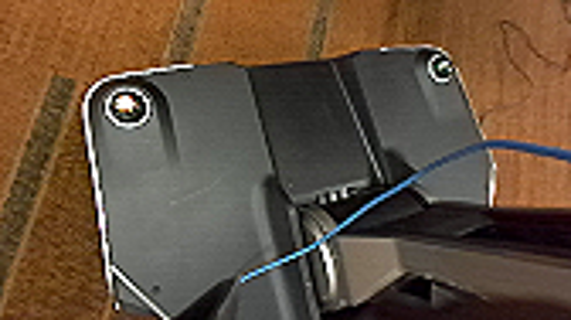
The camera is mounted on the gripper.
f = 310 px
real distance the surface at <212, 284> to the surface at <79, 32>: 61.1 cm
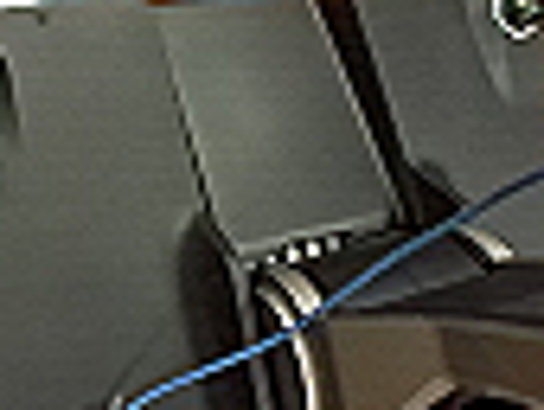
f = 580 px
real distance the surface at <80, 35> to the surface at <278, 99>: 18.4 cm
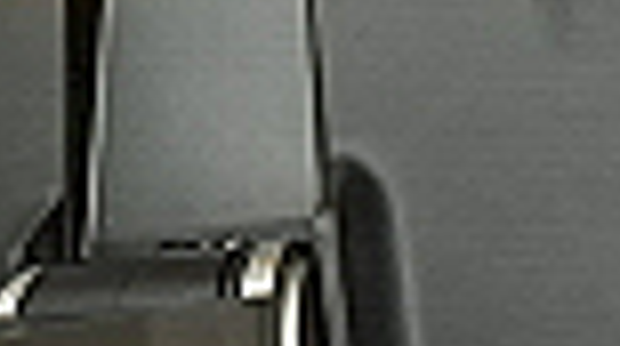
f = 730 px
real distance the surface at <157, 333> to the surface at <44, 140>: 27.7 cm
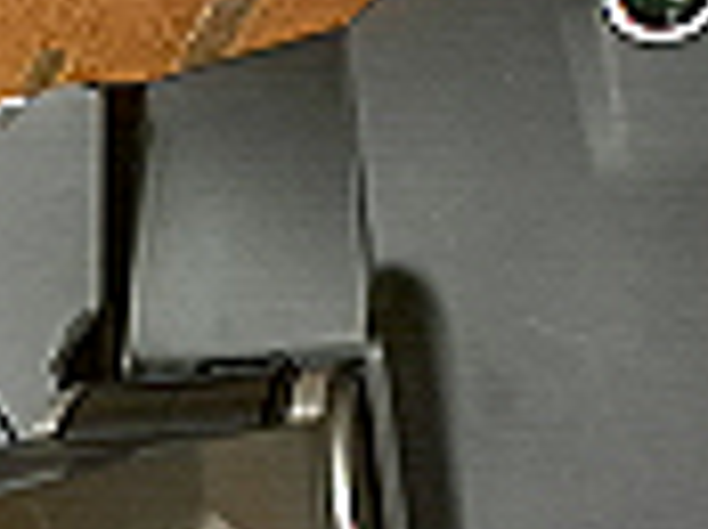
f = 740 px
real distance the surface at <44, 508> to the surface at <646, 264>: 31.6 cm
